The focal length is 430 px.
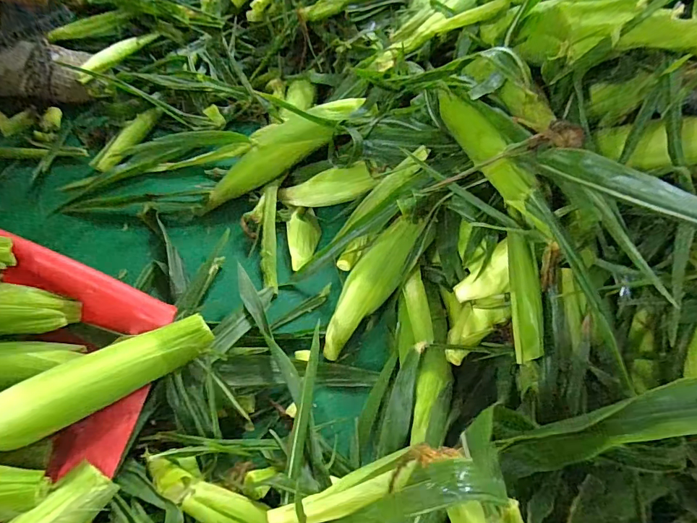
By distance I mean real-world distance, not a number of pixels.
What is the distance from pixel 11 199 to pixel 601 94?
2.627 ft

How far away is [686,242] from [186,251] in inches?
22.52

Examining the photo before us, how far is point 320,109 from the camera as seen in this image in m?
0.621

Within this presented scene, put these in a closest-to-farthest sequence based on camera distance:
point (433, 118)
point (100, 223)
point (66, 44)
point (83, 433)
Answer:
point (83, 433), point (433, 118), point (100, 223), point (66, 44)

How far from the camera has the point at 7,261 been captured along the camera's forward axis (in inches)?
15.93

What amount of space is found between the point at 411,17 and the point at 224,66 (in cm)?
34.3

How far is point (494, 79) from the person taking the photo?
0.488 meters

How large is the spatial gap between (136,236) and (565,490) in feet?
2.038

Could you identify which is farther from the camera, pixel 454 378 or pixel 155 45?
pixel 155 45

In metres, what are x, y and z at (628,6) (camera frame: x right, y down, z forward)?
(0.244, -0.222, 0.371)

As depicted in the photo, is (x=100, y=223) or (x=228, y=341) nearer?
(x=228, y=341)

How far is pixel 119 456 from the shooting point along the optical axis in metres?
0.392

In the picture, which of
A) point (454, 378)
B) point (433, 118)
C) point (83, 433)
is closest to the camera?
point (83, 433)

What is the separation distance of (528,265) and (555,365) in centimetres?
11.0

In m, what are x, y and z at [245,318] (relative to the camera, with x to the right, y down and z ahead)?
(-0.123, 0.069, 0.509)

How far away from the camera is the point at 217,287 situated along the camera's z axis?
1.935ft

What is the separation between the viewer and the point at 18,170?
2.168 ft

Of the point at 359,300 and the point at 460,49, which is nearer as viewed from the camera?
the point at 359,300

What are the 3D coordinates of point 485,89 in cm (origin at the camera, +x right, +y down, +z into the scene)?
(15.3, -19.1, 47.6)

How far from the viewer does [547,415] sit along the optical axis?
446 mm

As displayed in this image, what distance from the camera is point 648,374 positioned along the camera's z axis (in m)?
0.452

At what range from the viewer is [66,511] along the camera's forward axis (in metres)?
0.331

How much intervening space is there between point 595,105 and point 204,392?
515 mm
